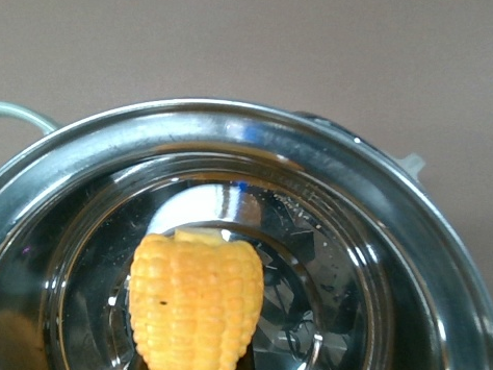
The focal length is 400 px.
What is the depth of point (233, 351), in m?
0.127
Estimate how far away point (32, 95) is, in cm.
29.2
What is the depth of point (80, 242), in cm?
21.2
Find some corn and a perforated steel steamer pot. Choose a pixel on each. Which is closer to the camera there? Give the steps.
Corn: pixel (196, 281), depth ≈ 12.5 cm
Perforated steel steamer pot: pixel (379, 313), depth ≈ 20.3 cm
Depths: 12.5 < 20.3
Answer: corn
